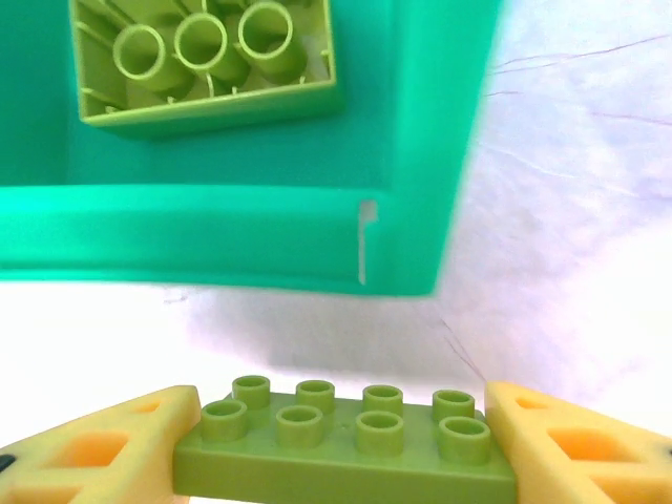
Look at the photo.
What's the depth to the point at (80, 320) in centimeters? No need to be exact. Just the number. 13
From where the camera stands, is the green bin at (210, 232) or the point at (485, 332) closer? green bin at (210, 232)
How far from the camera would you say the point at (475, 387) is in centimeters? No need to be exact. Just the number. 11
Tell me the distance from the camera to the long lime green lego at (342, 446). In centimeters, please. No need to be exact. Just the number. 7
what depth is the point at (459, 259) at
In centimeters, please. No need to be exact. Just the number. 11
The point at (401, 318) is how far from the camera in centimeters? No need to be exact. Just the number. 12
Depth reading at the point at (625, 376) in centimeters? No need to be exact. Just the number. 11
